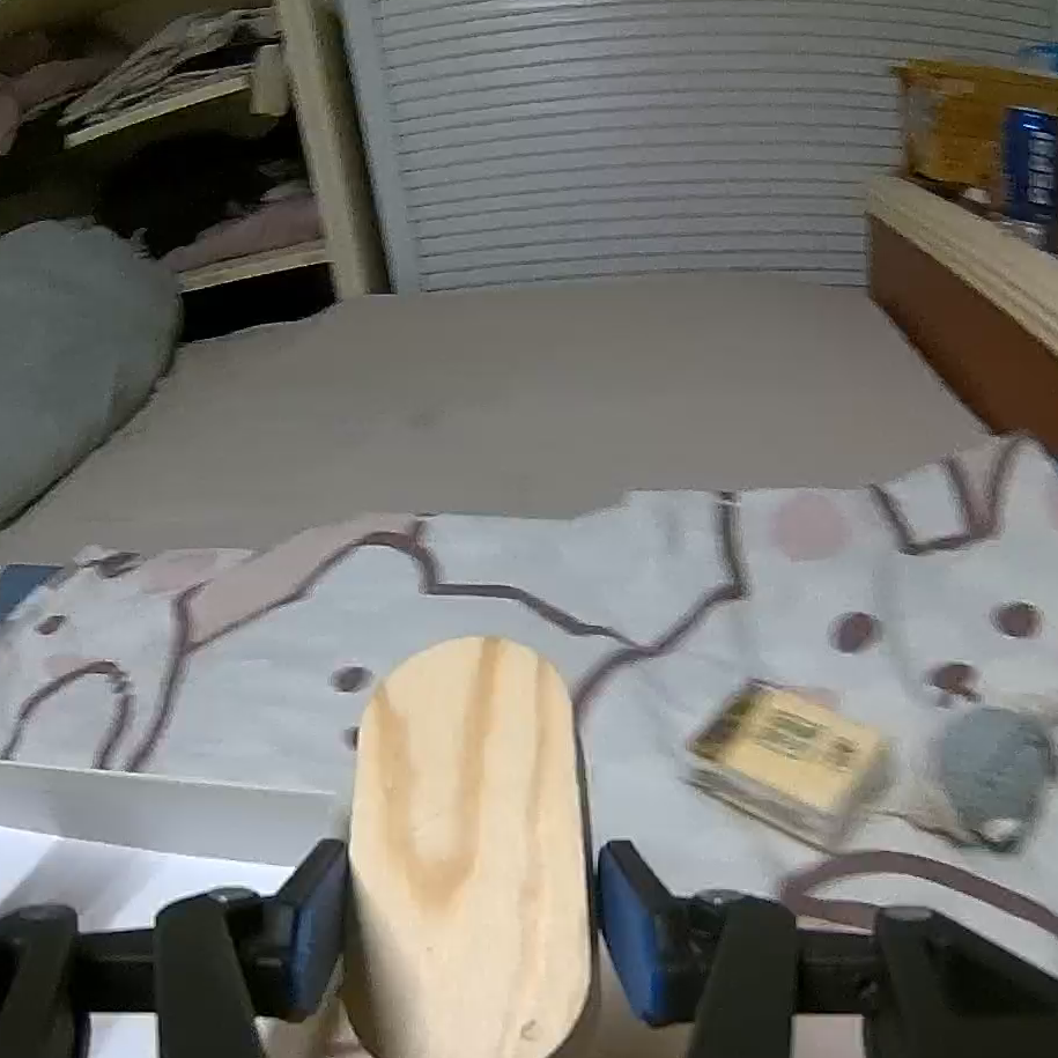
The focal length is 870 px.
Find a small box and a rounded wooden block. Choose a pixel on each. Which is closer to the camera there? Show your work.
Small box: pixel (786, 776), depth ≈ 32.1 cm
Rounded wooden block: pixel (468, 863), depth ≈ 13.2 cm
Compare the depths: 13.2 < 32.1
Closer to the camera: rounded wooden block
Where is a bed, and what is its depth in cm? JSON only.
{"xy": [522, 400], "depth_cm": 74.4}
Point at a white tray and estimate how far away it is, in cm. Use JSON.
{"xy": [59, 805], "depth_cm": 38.1}
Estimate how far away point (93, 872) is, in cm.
37.4
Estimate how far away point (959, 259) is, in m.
0.56
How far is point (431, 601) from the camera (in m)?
0.51
